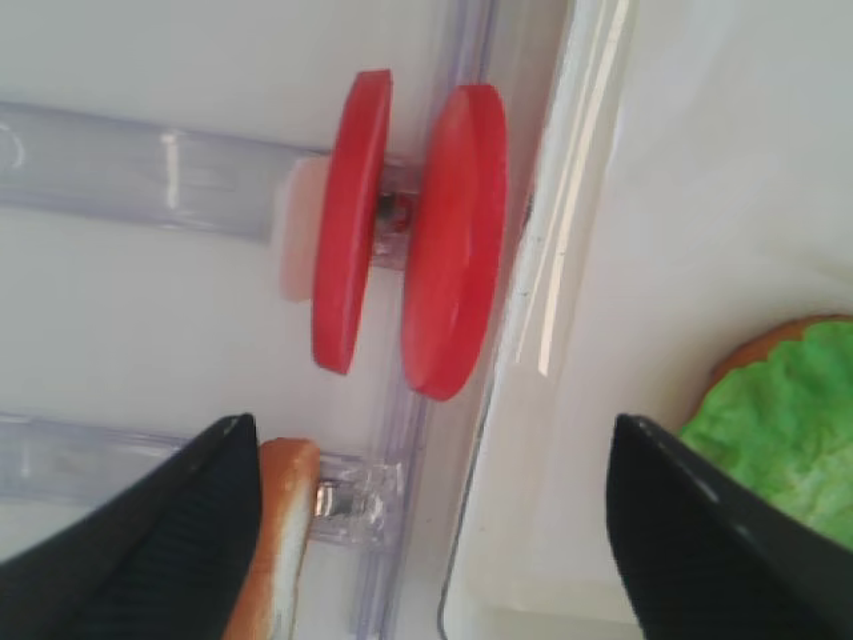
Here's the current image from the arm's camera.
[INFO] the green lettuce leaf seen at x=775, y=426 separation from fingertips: 0.16 m
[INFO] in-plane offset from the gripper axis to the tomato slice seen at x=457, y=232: 0.01 m right, 0.03 m up
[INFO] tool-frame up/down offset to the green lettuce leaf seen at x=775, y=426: 0.06 m down
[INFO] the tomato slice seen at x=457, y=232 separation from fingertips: 0.05 m
